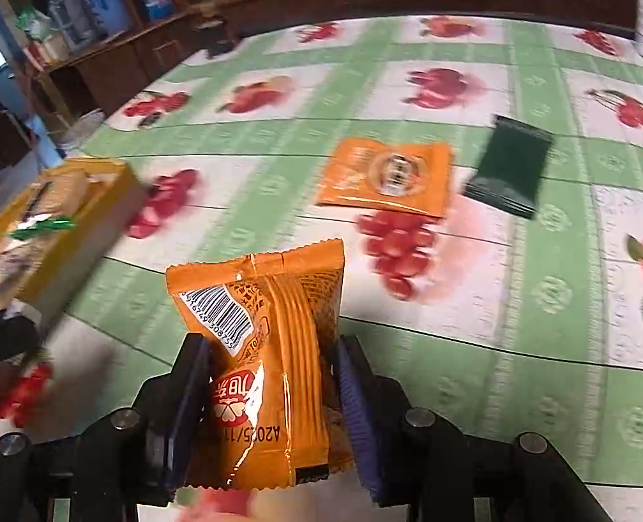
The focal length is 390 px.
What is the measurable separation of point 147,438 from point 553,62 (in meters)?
0.475

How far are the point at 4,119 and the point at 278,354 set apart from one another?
4117 millimetres

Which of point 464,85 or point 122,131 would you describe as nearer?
point 464,85

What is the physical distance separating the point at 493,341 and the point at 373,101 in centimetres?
26.0

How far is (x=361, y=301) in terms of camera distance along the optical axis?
0.213 meters

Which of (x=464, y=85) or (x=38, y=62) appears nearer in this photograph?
(x=464, y=85)

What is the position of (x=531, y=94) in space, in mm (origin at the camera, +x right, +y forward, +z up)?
(203, 308, 150)

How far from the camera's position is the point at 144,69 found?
4.335 feet

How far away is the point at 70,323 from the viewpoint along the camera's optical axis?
0.250 metres

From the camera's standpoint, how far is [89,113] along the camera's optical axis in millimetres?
1771

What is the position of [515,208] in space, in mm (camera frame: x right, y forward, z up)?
(123, 226, 31)

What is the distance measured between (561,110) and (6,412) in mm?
514

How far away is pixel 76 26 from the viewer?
48.87 inches

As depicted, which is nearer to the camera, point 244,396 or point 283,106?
point 244,396

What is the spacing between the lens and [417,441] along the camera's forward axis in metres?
0.072

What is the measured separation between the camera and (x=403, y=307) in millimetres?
204

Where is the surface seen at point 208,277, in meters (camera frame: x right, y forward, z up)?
(-0.037, 0.127, -0.006)

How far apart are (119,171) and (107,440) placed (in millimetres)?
284

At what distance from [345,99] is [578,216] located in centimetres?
24.6

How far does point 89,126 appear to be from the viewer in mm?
1699

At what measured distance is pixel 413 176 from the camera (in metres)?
0.257

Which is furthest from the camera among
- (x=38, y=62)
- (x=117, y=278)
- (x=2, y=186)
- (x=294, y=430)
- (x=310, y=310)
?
(x=2, y=186)

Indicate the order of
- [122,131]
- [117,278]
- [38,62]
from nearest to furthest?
[117,278]
[122,131]
[38,62]
